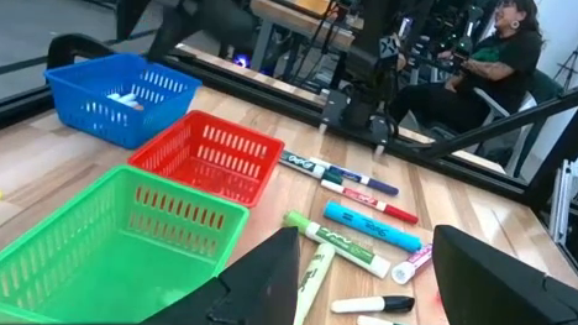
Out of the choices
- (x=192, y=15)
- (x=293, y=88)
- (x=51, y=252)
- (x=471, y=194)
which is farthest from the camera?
(x=293, y=88)

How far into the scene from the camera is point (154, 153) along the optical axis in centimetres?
39.5

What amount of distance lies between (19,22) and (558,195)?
3564mm

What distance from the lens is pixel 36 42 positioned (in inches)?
113.10

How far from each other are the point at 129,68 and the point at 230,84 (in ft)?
0.611

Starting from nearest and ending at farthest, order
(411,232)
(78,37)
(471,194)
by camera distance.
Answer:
(411,232), (78,37), (471,194)

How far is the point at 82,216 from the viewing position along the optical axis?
0.298 metres

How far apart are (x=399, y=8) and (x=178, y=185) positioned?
1.434ft

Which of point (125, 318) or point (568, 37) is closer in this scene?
point (125, 318)

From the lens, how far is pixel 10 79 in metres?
2.343

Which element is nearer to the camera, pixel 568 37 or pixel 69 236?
pixel 69 236

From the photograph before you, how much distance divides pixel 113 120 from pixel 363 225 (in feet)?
0.976

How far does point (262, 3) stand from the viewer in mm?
1901

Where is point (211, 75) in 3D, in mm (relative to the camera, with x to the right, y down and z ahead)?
(-132, -150, 723)

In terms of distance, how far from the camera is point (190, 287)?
32.0 centimetres

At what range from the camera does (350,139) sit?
702mm

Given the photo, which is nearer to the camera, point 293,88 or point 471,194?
point 471,194

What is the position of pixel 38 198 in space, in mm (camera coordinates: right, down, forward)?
(-212, 31, 363)

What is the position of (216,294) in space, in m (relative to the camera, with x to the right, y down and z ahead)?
(-0.012, 0.022, 0.068)

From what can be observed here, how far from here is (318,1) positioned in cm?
212.0

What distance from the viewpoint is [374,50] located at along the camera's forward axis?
61.9 centimetres

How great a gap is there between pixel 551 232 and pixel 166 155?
605 mm

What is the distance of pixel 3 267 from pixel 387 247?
34.7 cm
